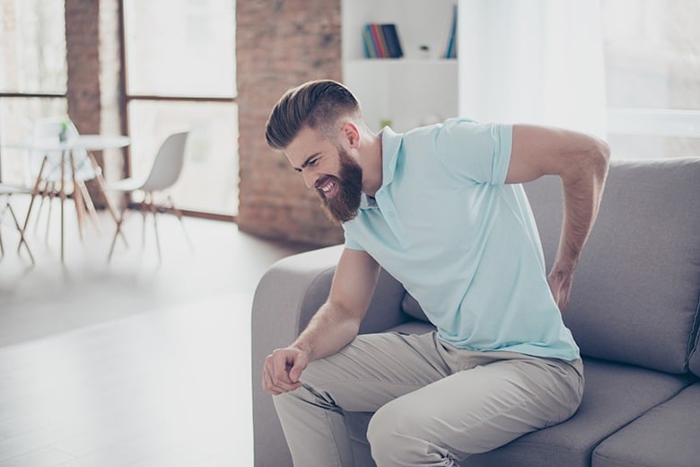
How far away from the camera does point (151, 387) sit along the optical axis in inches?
133

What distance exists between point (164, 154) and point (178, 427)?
9.64 ft

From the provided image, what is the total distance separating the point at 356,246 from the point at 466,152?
363 millimetres

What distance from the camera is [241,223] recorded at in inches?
265

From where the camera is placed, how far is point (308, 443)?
2004mm

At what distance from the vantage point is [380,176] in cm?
207

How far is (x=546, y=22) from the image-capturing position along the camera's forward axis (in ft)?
12.1

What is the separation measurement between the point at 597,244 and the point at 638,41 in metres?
2.11

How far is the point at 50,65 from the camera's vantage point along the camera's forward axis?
322 inches

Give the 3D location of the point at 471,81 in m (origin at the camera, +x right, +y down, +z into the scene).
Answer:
(0.51, -0.64, 3.99)

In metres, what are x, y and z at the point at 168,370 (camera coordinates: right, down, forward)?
(-0.68, 0.52, 3.58)

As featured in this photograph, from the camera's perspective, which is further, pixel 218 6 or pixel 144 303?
pixel 218 6

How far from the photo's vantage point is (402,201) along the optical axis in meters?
2.03

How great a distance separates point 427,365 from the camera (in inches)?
82.3

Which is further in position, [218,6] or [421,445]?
[218,6]

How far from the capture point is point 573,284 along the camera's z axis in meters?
2.27

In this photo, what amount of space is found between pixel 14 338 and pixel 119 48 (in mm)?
4068

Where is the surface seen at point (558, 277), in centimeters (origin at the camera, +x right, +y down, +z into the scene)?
(45, 9, 207)

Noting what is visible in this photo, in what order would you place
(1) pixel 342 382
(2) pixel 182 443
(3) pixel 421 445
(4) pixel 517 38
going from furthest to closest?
1. (4) pixel 517 38
2. (2) pixel 182 443
3. (1) pixel 342 382
4. (3) pixel 421 445

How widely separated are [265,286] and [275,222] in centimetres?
417

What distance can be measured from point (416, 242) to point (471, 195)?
0.51 ft

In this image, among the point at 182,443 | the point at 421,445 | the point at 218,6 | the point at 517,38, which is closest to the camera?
the point at 421,445

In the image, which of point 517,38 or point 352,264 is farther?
point 517,38
